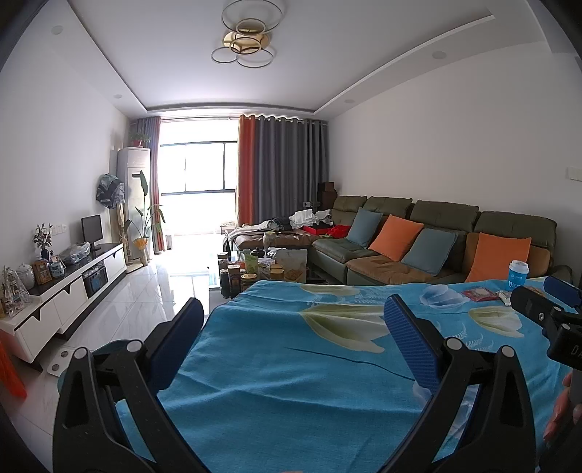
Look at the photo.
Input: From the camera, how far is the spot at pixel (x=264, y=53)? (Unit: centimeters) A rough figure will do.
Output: 148
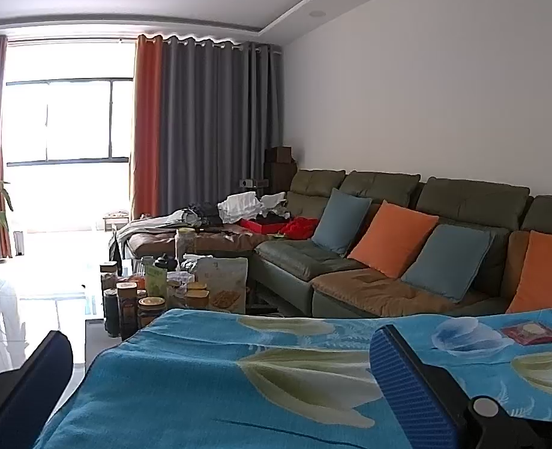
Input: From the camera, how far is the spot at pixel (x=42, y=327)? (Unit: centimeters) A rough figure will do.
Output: 176
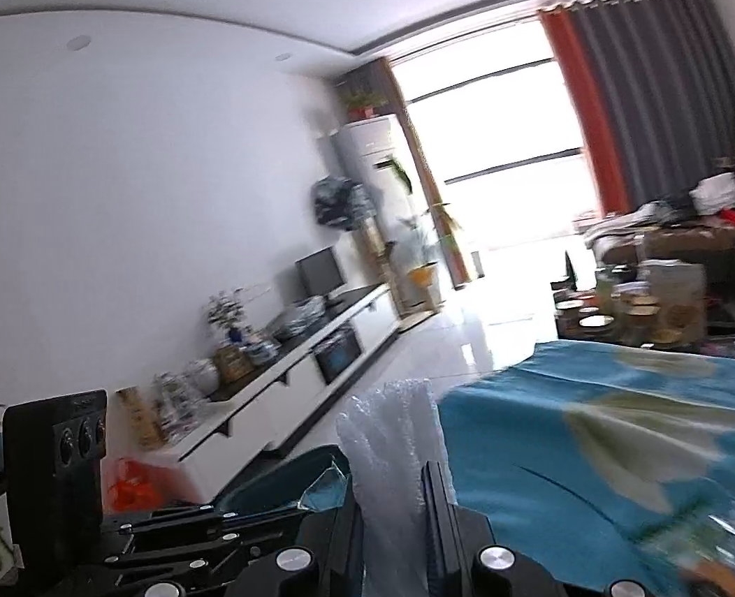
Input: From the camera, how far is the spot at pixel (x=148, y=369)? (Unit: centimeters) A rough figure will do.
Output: 175
